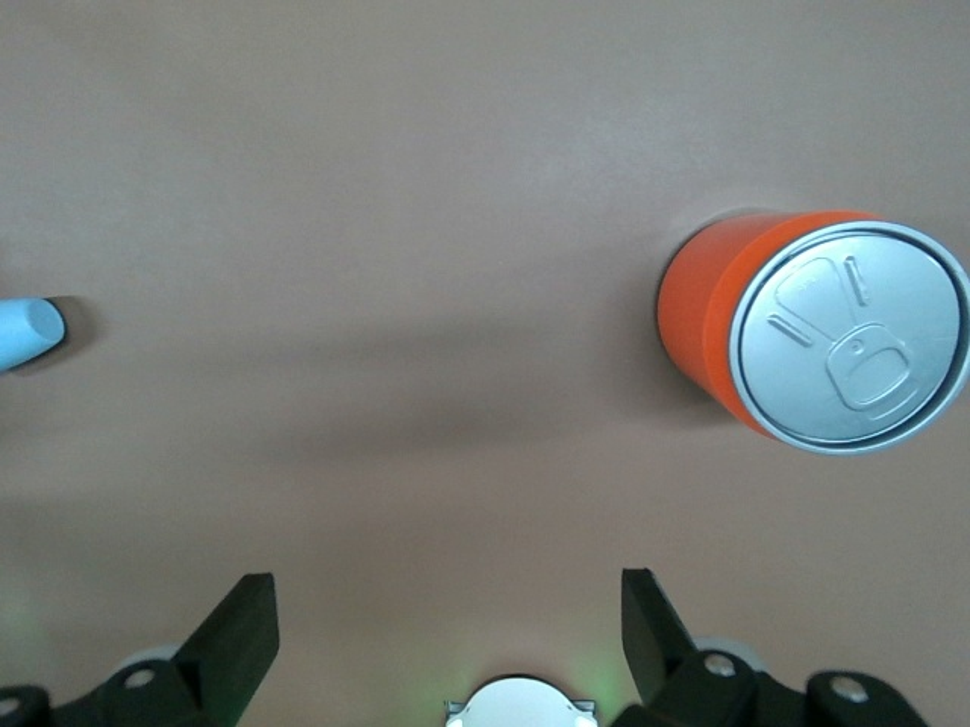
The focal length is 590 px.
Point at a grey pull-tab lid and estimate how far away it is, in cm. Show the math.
Location: (851, 332)
Endpoints: (850, 223), (850, 452)
Size in pixels = 452 - 223 = 229 px
Actual size ~ 16.1 cm
Distance from the camera = focal length * actual size / size in pixels = 590 * 16.1 / 229 = 41.5 cm
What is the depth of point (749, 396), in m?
0.416
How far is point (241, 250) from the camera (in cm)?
62.7
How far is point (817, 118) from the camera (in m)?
0.552
